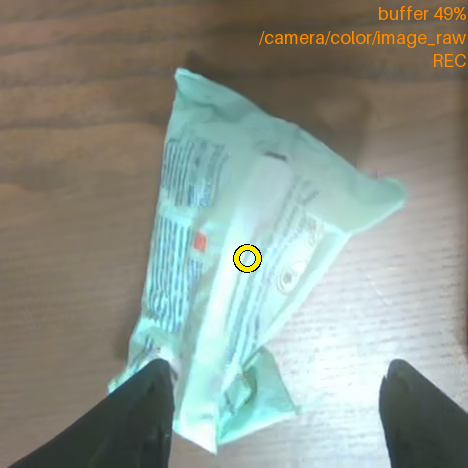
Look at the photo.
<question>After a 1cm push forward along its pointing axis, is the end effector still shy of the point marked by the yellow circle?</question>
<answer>yes</answer>
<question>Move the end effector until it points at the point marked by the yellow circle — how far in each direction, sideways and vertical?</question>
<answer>0.7cm left, then 1.3cm up</answer>
